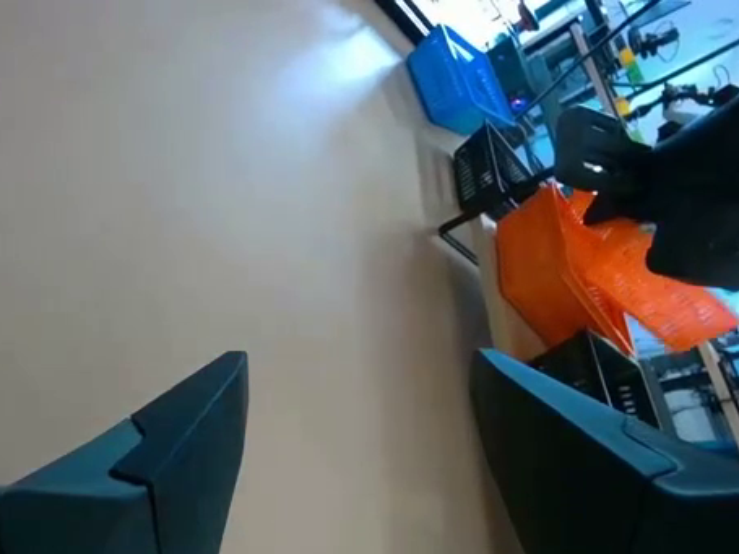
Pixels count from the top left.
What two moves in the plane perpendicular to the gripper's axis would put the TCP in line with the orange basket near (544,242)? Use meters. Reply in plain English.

You'd move 0.183 m right and 0.067 m down.

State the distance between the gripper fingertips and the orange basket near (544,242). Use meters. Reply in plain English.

About 0.410 m from the orange basket near (544,242).

